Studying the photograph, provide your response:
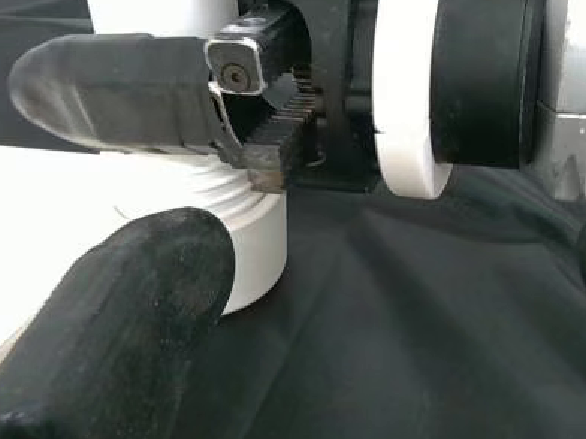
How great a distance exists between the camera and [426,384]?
167 millimetres

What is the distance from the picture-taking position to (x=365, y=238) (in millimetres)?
216

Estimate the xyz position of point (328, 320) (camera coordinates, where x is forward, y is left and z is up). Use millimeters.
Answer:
(188, -11, -31)

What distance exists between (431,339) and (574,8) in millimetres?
112

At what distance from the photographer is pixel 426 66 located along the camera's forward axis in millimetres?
103

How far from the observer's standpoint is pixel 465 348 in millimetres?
176

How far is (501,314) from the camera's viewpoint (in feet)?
0.603

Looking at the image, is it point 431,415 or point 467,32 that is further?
point 431,415

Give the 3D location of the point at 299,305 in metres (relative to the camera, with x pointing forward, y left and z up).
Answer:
(0.194, -0.002, -0.027)

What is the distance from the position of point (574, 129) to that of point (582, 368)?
97 mm

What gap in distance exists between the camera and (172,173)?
15.3cm

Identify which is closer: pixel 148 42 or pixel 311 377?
pixel 148 42

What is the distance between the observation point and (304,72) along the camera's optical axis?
0.401 ft

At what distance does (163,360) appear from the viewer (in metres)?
0.074

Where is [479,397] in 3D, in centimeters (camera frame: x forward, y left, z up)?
(16.2, -5.0, -4.8)

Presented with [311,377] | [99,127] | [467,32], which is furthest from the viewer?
[311,377]

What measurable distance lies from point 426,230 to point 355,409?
0.254 ft

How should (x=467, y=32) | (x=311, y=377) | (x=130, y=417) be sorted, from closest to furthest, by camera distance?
(x=130, y=417), (x=467, y=32), (x=311, y=377)

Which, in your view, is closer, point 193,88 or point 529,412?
point 193,88

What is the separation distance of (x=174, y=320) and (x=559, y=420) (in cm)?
12.1

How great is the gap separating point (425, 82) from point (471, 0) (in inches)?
0.63

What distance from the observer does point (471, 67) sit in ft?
0.328

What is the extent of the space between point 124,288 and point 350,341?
0.118m
